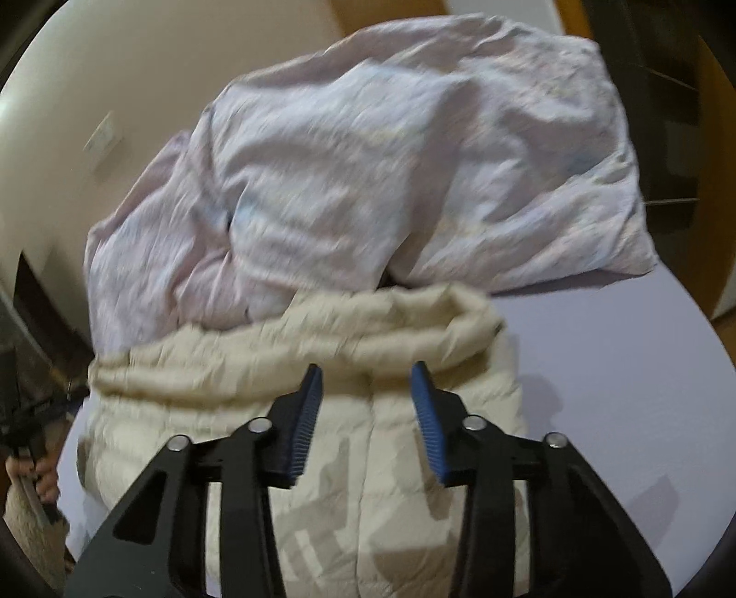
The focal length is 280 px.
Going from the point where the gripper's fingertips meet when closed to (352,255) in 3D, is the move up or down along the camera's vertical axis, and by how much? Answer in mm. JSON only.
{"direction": "up", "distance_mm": 86}

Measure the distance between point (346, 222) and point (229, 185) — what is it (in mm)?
182

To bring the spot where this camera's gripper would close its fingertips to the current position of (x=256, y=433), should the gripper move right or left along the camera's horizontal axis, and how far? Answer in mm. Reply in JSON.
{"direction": "left", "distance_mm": 34}

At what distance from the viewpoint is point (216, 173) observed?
344 mm

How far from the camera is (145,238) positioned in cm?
37.9

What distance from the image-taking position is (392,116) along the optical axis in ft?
0.776

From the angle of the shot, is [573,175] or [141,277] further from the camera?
[141,277]

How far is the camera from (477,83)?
21.2 cm

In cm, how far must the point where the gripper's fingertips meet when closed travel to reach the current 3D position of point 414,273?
20.7

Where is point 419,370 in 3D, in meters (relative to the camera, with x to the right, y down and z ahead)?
(0.022, 0.030, 0.115)

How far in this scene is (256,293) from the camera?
35.0 centimetres

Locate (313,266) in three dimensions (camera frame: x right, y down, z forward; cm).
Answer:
(-6.2, -3.8, 32.6)

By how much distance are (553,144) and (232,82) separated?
46.1 cm

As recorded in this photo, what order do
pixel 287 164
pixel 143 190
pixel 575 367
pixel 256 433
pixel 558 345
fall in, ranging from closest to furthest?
pixel 256 433 → pixel 575 367 → pixel 558 345 → pixel 287 164 → pixel 143 190

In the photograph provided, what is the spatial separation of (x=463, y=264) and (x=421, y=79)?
208 mm

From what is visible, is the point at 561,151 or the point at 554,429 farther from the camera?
the point at 561,151

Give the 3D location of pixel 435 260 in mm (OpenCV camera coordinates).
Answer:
(74, -42, 299)

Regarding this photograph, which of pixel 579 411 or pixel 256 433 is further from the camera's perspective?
pixel 579 411

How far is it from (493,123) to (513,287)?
0.594ft

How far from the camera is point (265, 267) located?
33.2cm

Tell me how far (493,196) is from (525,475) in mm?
261

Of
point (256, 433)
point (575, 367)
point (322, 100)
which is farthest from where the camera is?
point (322, 100)

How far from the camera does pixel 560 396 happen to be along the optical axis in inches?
7.50

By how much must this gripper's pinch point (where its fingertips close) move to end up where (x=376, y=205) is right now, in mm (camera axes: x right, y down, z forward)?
(9, -132, 149)

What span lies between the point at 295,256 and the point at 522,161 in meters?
0.275

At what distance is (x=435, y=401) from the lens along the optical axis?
9.3 cm

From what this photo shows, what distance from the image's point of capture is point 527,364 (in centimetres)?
22.7
